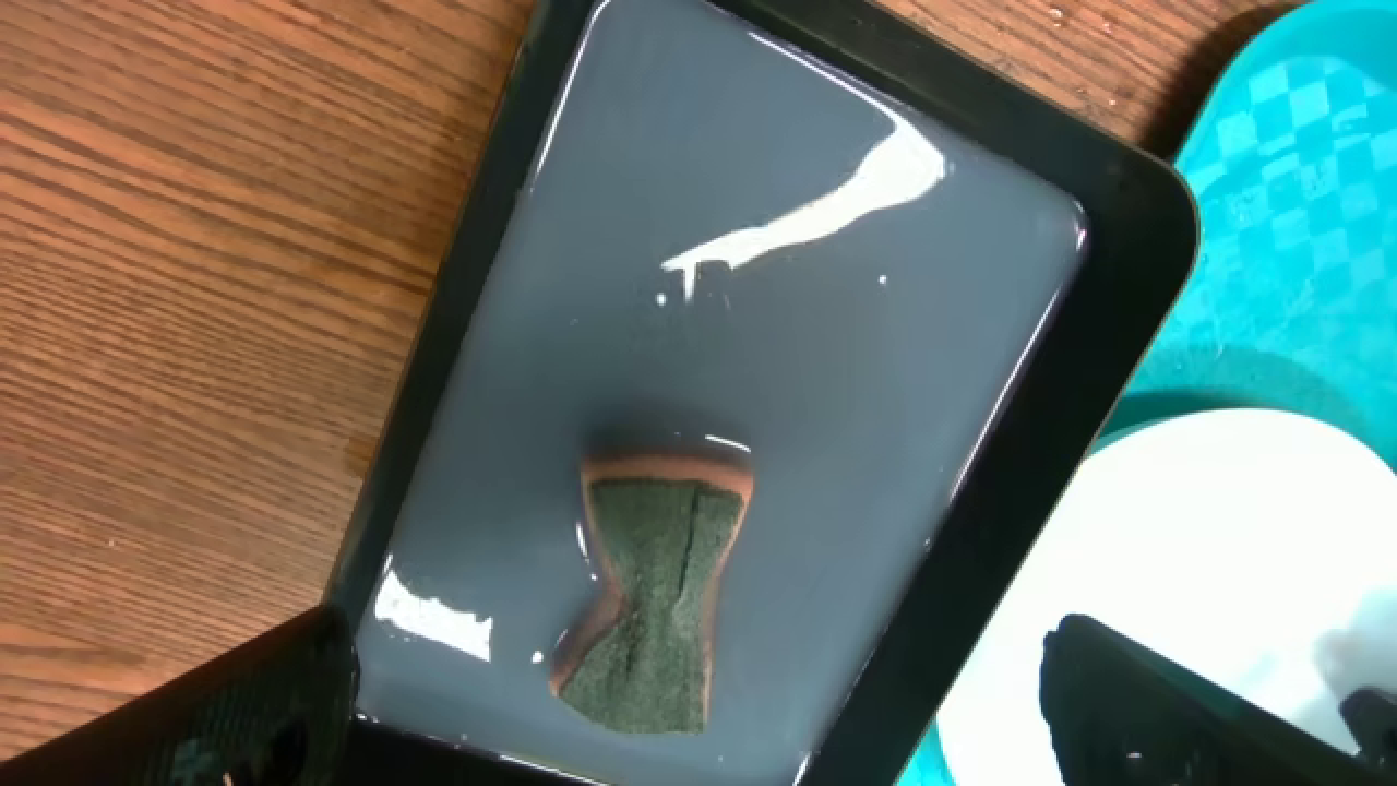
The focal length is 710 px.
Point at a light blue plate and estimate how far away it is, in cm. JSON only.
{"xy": [1278, 337], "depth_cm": 24.8}
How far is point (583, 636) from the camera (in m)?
0.233
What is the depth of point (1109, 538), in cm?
25.5
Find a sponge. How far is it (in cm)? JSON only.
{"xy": [666, 501], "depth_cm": 20.8}
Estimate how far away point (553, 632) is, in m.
0.241
